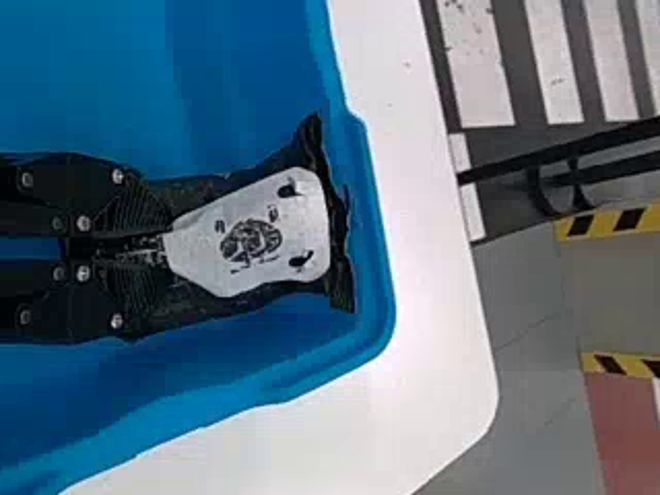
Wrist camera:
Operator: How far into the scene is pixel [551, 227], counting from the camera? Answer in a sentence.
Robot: Relative to the camera, pixel [551, 227] sits at a depth of 2064 mm.
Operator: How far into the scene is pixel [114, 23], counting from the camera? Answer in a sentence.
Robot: Relative to the camera, pixel [114, 23] sits at a depth of 226 mm.
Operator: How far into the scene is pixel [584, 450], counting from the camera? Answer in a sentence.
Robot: Relative to the camera, pixel [584, 450] sits at a depth of 2057 mm.
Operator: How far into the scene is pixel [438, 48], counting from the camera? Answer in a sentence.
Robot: Relative to the camera, pixel [438, 48] sits at a depth of 1687 mm.
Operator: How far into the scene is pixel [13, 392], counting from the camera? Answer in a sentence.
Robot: Relative to the camera, pixel [13, 392] sits at a depth of 181 mm.
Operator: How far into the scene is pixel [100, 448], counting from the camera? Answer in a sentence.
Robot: Relative to the camera, pixel [100, 448] sits at a depth of 147 mm.
